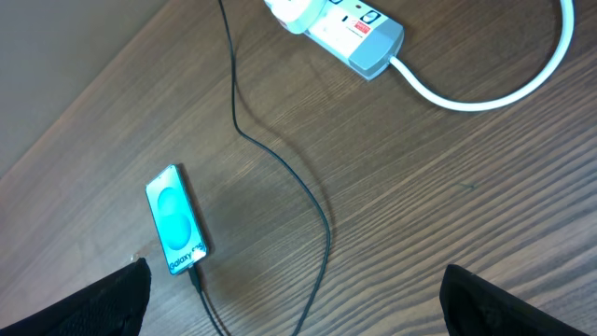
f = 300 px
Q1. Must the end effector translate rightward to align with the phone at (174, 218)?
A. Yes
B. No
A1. B

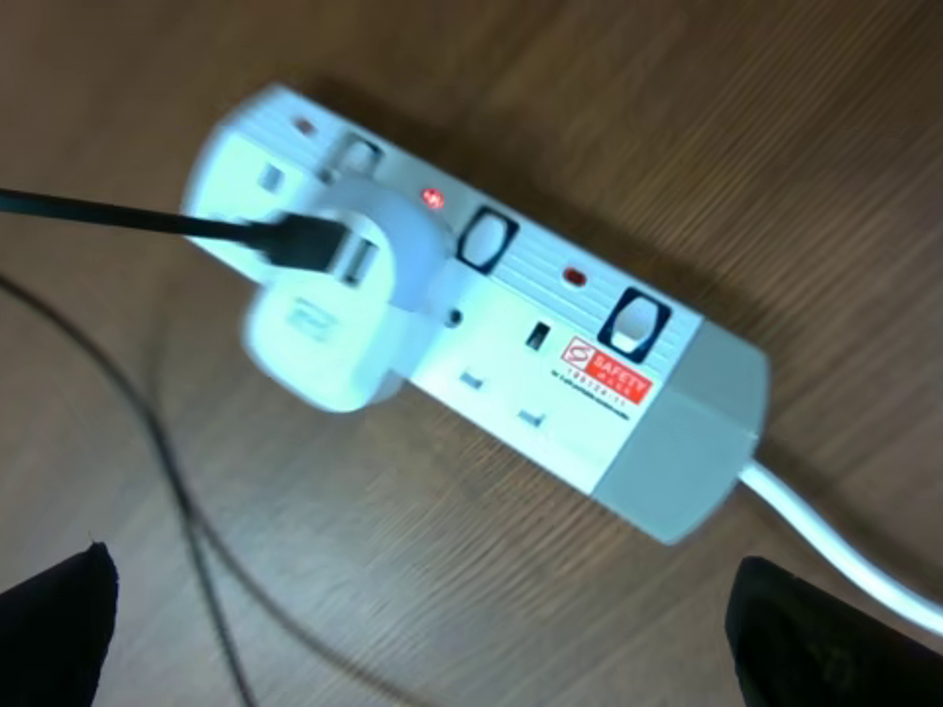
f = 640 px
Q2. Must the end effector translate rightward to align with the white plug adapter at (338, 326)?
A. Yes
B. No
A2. B

